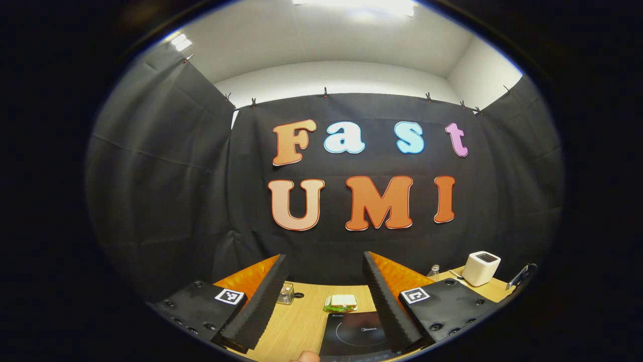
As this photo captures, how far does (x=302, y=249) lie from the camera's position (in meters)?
0.743

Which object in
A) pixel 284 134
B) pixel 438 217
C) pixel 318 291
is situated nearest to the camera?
pixel 318 291

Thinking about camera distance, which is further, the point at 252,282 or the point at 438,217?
the point at 438,217

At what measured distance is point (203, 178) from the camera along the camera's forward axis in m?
0.620

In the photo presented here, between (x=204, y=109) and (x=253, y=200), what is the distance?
65.7 centimetres

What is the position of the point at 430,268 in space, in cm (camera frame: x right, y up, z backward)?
(60.8, -54.0, -61.3)

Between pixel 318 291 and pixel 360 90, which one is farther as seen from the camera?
pixel 360 90

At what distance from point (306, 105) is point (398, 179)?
76.3cm

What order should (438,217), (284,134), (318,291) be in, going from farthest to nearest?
1. (284,134)
2. (438,217)
3. (318,291)

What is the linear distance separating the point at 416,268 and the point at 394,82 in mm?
1864

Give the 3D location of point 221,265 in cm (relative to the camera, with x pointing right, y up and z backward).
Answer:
(-50.2, -47.2, -59.0)

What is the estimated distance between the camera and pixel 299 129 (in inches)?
35.33

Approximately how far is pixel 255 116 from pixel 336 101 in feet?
1.841

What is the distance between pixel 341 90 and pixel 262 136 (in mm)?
652

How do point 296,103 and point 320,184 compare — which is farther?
point 296,103

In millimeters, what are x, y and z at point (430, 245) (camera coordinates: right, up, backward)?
(589, -380, -651)

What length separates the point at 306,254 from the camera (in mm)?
735

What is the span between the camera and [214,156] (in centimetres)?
72.5

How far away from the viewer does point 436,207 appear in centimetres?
68.6

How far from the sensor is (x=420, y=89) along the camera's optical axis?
4.060 feet

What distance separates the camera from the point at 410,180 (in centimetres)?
73.0

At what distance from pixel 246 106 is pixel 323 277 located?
1363 mm

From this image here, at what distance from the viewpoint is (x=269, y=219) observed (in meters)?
0.803
